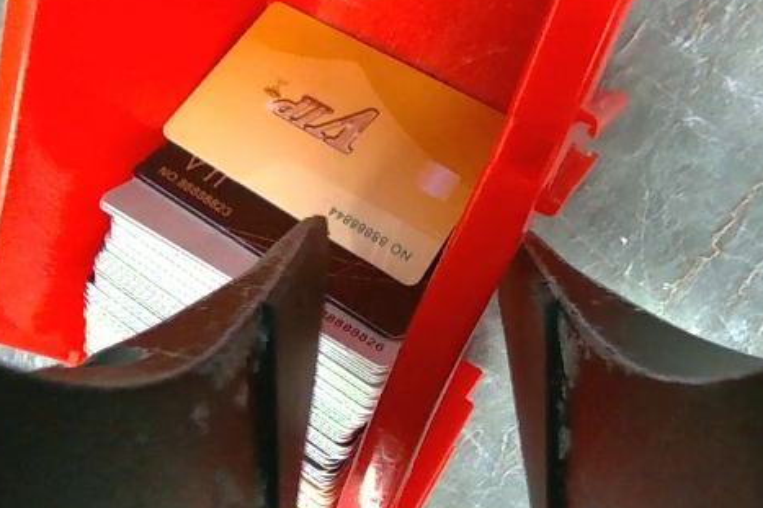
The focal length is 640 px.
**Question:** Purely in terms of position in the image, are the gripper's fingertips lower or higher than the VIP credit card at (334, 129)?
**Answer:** Lower.

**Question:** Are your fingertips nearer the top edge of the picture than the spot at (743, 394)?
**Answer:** Yes.

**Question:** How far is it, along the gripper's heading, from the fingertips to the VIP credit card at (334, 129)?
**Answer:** 3.6 centimeters forward.

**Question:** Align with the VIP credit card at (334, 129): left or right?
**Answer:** Left!

